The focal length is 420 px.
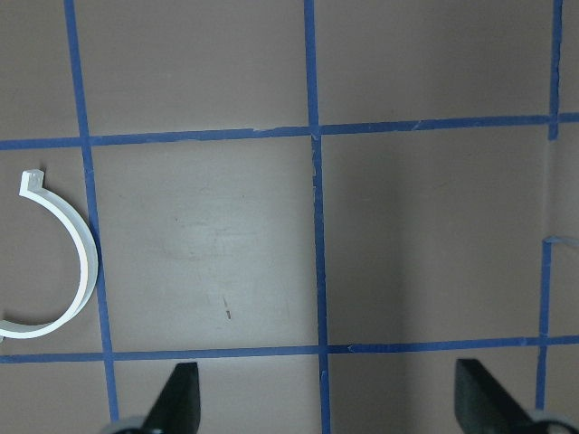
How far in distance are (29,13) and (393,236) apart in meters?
0.44

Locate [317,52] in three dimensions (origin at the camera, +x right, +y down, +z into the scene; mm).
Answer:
(25, -166, 420)

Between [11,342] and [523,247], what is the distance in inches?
22.55

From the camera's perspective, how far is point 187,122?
432 millimetres

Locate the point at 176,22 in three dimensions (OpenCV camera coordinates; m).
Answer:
(-0.115, -0.196, 0.418)

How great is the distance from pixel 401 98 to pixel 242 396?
1.207 feet

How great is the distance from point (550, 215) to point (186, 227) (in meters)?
0.38

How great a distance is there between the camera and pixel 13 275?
45.9 cm

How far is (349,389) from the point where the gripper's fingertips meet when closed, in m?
0.34

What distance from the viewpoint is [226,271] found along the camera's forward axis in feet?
1.49

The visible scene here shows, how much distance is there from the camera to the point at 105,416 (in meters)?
0.48

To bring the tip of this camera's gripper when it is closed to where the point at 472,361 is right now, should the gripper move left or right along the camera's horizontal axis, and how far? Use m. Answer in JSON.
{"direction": "right", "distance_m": 0.049}

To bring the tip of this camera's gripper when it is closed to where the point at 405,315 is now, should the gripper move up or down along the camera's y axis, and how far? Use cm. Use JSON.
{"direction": "down", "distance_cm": 4.8}

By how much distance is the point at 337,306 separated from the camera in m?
0.46

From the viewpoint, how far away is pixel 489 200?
0.44 m

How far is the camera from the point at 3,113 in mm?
434

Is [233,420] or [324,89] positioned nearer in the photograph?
[324,89]

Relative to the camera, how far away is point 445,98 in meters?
0.42

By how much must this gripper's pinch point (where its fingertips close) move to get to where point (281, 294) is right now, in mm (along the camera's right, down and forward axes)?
(-23, 25, 297)

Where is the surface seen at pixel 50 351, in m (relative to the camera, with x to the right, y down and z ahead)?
(-0.273, 0.150, 0.472)

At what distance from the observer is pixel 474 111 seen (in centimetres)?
42.5

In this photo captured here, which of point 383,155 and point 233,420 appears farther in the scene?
point 233,420

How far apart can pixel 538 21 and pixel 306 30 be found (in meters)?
0.23

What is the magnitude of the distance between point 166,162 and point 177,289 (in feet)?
0.45

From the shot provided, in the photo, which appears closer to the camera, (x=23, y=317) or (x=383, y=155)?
(x=383, y=155)
